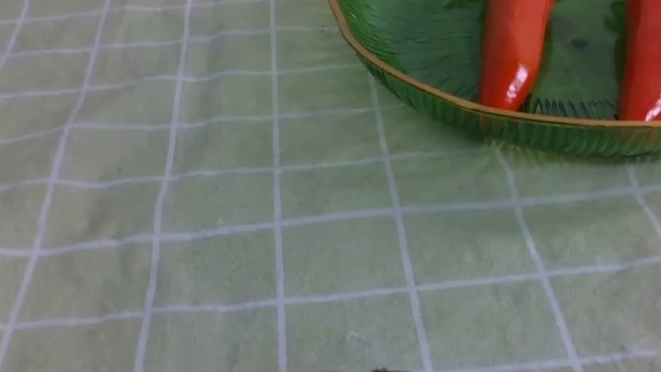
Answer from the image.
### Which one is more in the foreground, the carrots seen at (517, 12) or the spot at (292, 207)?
spot at (292, 207)

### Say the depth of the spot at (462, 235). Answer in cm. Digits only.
31.1

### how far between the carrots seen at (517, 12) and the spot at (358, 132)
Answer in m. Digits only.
0.094

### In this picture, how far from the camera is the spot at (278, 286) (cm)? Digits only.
29.5

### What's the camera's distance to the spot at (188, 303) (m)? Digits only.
0.291

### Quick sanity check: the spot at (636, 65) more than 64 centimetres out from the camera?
no

